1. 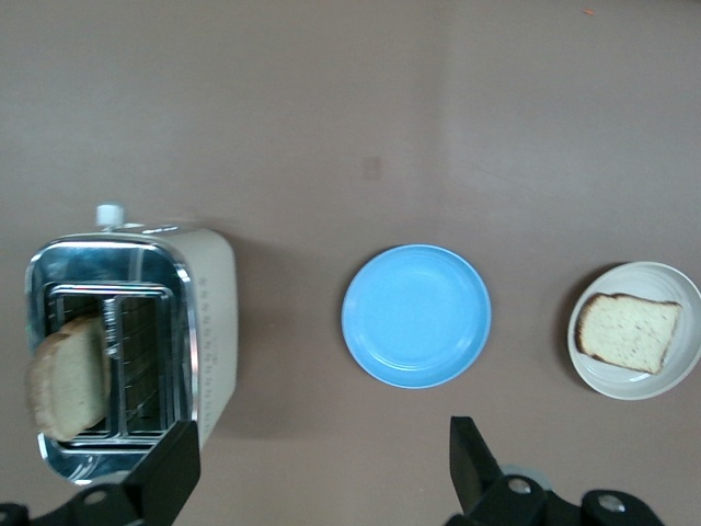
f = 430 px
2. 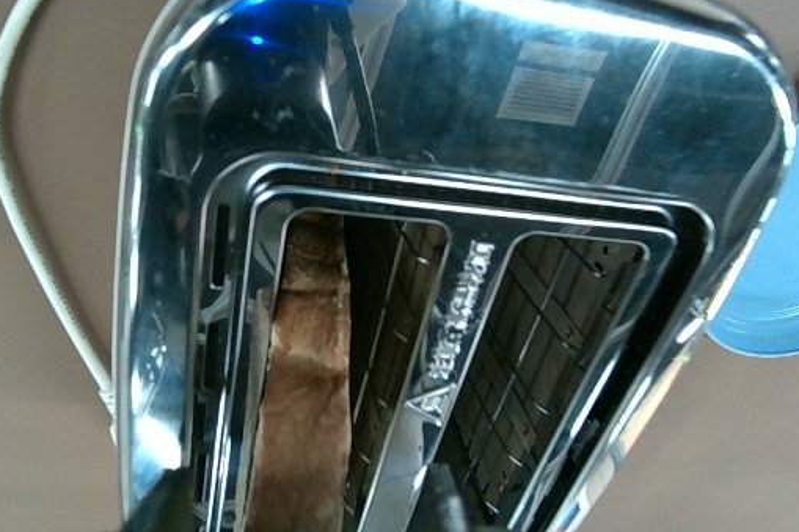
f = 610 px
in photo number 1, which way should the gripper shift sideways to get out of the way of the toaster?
Right
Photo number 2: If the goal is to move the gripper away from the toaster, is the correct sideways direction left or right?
Left
